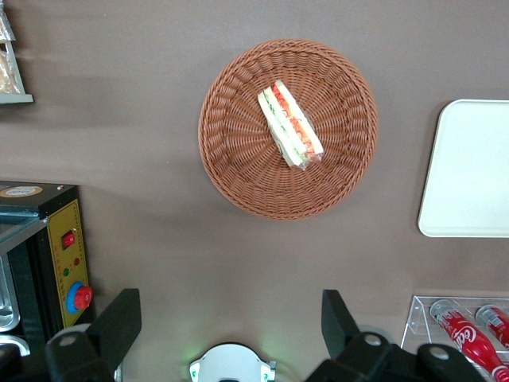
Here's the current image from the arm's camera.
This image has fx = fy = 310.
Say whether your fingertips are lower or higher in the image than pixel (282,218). lower
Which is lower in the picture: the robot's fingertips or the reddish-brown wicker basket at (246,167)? the robot's fingertips
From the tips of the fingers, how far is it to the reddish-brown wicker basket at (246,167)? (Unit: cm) 41.3 centimeters
